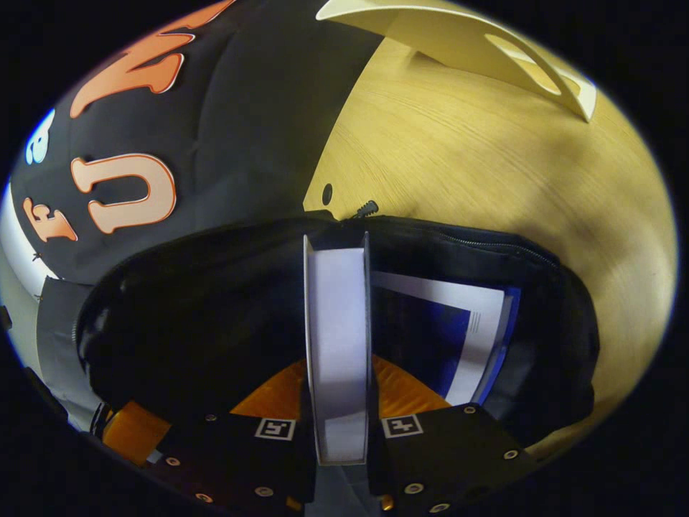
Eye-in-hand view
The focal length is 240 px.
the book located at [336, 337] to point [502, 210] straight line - 20.0 cm
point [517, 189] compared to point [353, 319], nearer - point [353, 319]
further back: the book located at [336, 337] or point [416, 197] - point [416, 197]
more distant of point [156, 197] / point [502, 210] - point [156, 197]
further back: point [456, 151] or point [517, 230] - point [456, 151]
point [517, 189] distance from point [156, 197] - 68.0 cm
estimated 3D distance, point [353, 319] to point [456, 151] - 24.0 cm
